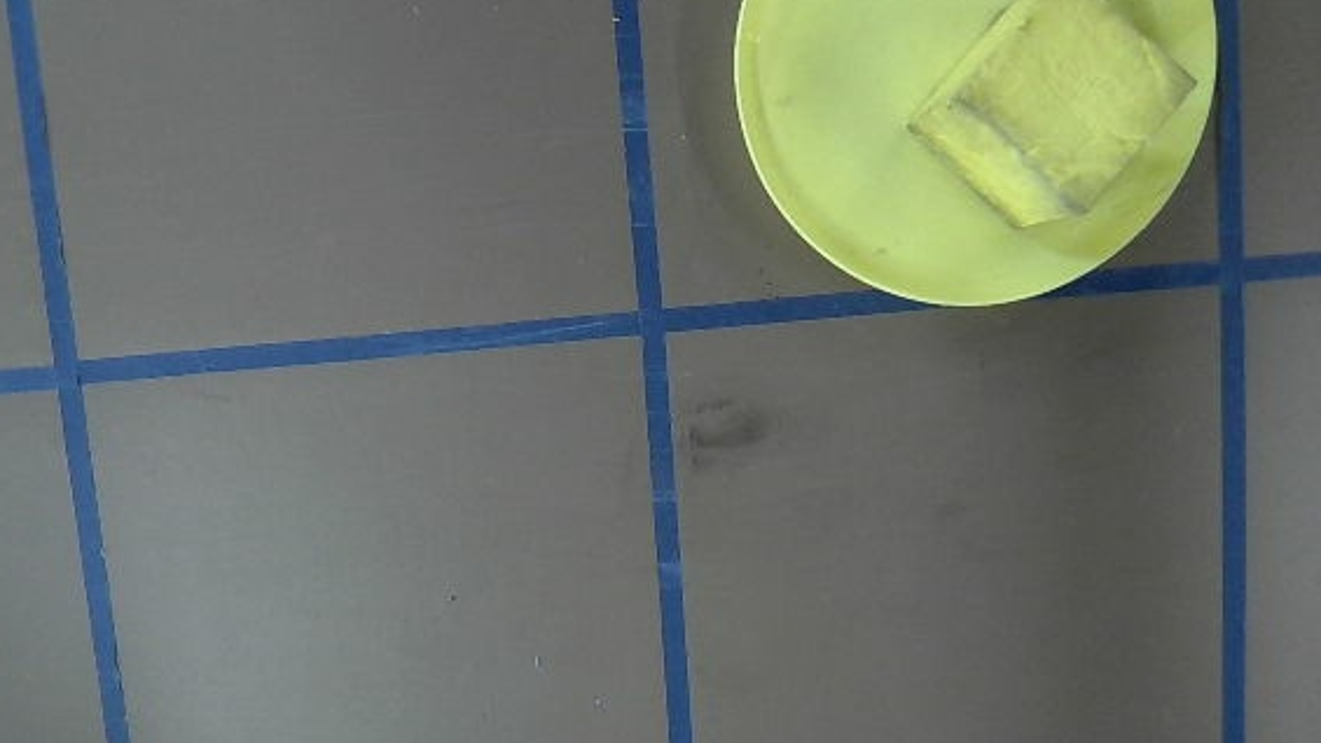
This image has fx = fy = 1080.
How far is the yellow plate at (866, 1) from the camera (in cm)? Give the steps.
Physical size ≈ 17.7 cm
Edges: (739, 107), (1207, 107)
Size in the image = 1207 − 739 = 468 px
Distance from the camera = focal length × physical size ÷ size in the image = 1080 × 17.7 ÷ 468 = 40.8 cm
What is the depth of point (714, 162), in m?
0.433
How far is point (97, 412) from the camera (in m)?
0.447
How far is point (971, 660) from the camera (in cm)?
45.9
